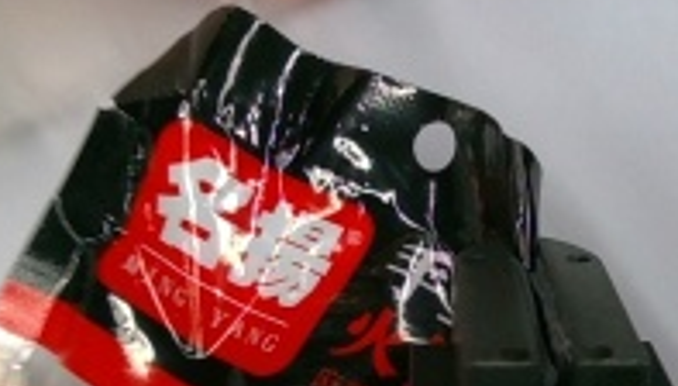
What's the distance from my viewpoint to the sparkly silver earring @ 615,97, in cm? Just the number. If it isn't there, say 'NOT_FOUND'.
NOT_FOUND
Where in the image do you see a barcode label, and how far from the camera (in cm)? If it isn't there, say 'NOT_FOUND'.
NOT_FOUND
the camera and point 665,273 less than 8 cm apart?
no
